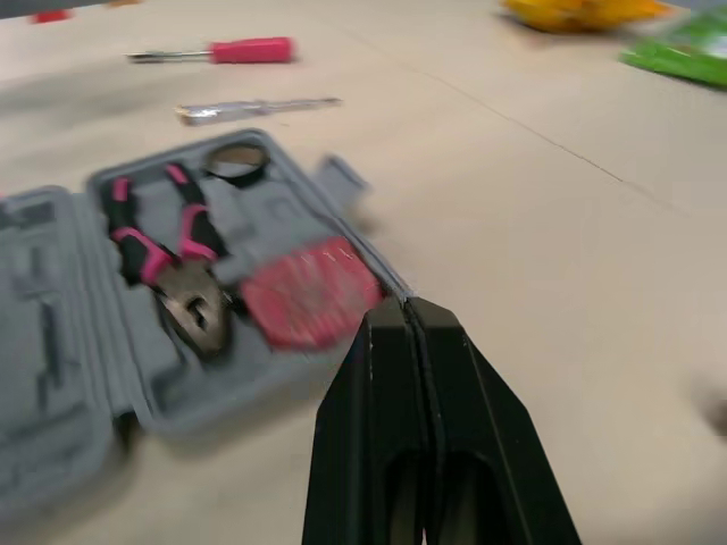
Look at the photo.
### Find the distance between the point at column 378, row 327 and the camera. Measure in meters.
0.076

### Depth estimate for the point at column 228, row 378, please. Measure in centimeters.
17.4

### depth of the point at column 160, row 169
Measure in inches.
11.4

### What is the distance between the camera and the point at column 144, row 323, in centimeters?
19.5

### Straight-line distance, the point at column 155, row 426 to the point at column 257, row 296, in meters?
0.065

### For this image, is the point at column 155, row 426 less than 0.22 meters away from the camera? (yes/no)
yes

